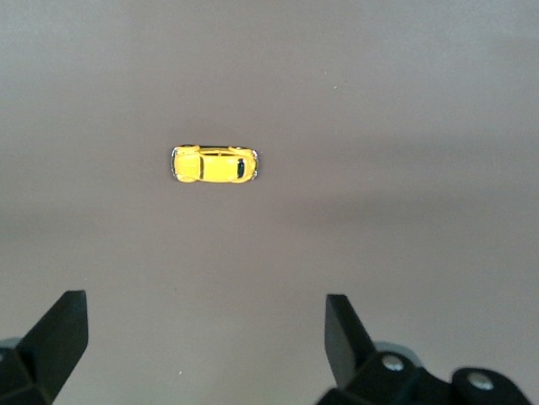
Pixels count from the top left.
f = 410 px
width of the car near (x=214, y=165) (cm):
4.6
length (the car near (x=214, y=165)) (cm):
11.3
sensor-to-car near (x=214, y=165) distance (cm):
51.0
